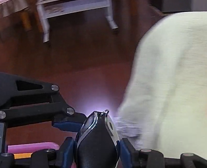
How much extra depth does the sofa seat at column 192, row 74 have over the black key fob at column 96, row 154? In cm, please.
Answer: 21.5 centimetres
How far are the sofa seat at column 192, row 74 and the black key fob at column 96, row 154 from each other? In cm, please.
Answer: 28.2 centimetres
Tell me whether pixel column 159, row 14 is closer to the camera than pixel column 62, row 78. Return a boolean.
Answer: false
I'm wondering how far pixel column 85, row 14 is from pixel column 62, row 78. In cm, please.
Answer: 110.1 centimetres
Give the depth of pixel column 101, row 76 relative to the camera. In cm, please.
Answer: 113.6 centimetres
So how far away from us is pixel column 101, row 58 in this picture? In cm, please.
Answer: 129.0 centimetres
